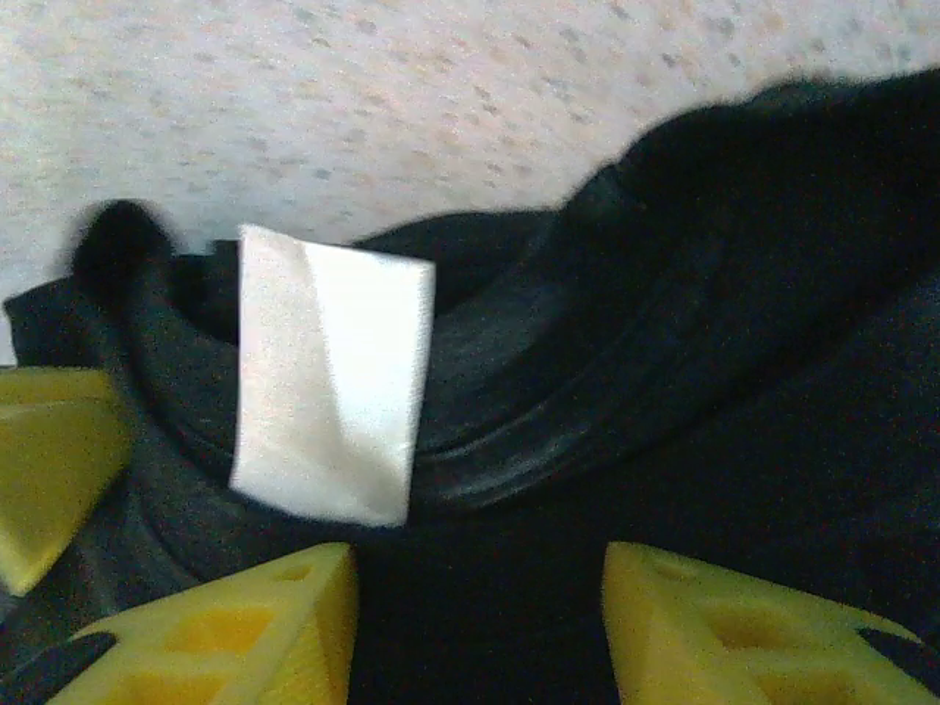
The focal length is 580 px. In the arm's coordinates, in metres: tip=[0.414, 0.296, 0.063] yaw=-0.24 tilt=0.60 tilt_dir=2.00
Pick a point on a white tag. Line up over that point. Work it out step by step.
White tag: at (331, 373)
Going straight down, the gripper lands at: (488, 564)
Gap right in the image ≈ -0.031 m
Gap up in the image ≈ 0.031 m
Image right, in the arm's axes = (cos(yaw), sin(yaw)) = (cos(-0.24), sin(-0.24)) = (0.971, -0.238)
Image up, in the arm's axes = (-sin(yaw), cos(yaw)) = (0.238, 0.971)
Move = gap right × image right + gap up × image up = -0.031 × (0.971, -0.238) + 0.031 × (0.238, 0.971) = (-0.023, 0.037) m
Target = tip + move = (0.414, 0.296) + (-0.023, 0.037) = (0.391, 0.333) m
Distance to move = √((-0.023)² + 0.037²) = 0.044 m
Lined up already (within 0.02 m)? 0.044 ≥ 0.02, so no
